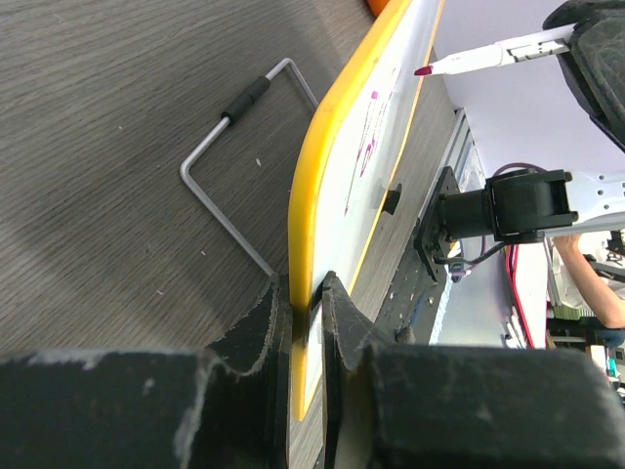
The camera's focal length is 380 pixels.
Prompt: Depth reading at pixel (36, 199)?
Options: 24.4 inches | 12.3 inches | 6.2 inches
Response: 6.2 inches

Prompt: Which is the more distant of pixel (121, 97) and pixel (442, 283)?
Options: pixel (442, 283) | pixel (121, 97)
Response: pixel (442, 283)

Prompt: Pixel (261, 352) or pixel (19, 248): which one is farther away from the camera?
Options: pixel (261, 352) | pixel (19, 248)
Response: pixel (19, 248)

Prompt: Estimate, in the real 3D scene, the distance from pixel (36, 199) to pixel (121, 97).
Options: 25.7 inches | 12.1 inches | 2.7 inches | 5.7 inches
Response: 2.7 inches

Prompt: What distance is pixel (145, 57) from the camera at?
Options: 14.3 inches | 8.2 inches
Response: 8.2 inches

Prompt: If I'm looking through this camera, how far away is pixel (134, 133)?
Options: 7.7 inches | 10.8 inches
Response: 7.7 inches

